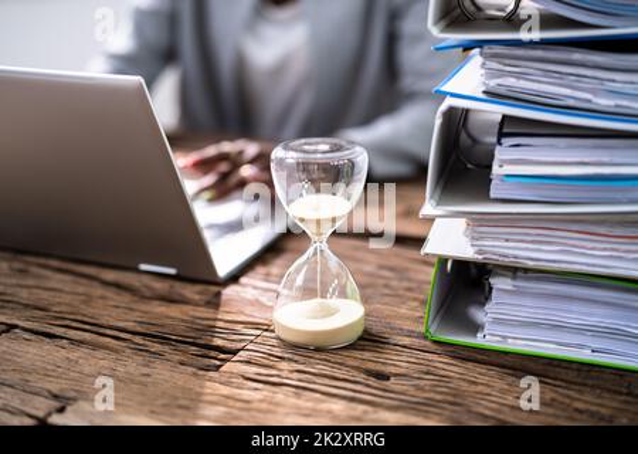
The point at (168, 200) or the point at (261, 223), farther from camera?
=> point at (261, 223)
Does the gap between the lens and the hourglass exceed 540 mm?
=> Yes
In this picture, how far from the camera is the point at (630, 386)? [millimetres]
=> 773
